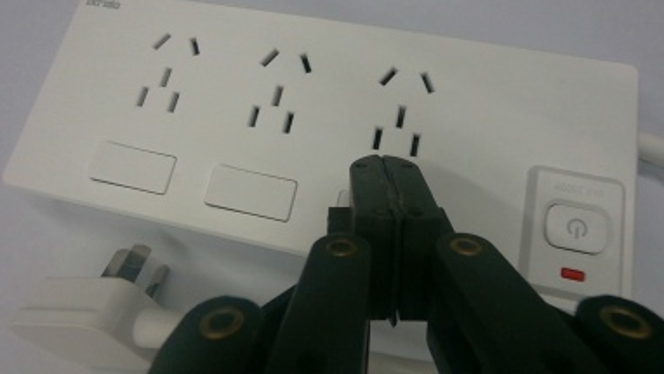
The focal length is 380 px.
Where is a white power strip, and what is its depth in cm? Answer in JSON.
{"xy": [327, 122], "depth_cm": 13.1}
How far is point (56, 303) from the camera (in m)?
0.11
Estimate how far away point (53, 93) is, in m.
0.14
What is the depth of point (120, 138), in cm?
13.6
